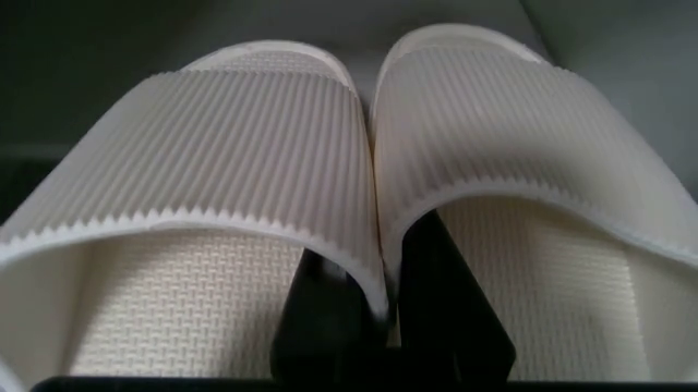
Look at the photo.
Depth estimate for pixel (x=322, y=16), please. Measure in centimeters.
31.4 centimeters

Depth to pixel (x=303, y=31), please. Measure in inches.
12.1 inches

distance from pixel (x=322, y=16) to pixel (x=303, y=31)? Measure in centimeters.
2.3 centimeters

